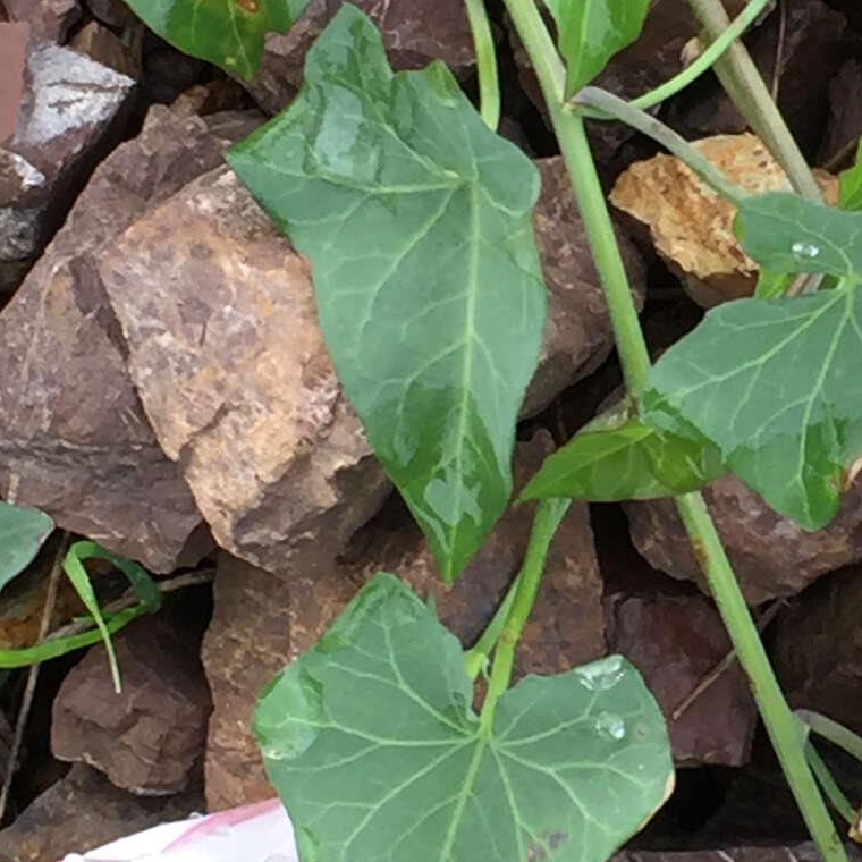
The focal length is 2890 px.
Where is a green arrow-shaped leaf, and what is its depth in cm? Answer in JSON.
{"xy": [411, 270], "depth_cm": 29.0}
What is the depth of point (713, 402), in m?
0.289
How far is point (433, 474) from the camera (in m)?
0.287
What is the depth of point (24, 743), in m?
0.384
